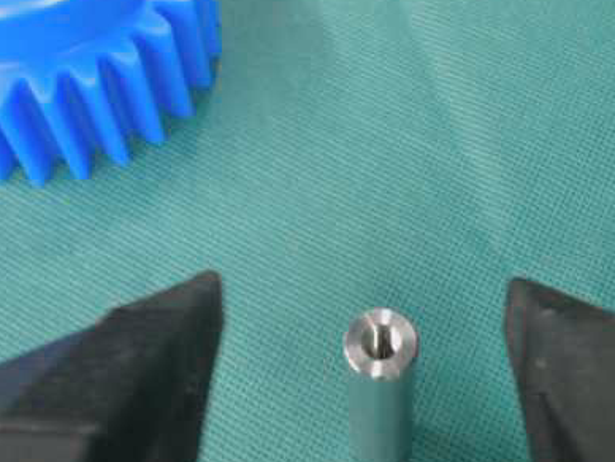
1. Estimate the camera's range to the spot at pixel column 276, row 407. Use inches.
8.1 in.
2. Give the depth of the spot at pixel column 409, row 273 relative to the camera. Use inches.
8.6 in.
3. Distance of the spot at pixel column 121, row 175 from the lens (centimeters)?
23.6 cm.
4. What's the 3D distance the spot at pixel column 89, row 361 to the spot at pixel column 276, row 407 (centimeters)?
9.5 cm.
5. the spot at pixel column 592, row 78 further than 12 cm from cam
Yes.
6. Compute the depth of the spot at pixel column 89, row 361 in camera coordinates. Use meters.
0.114 m.
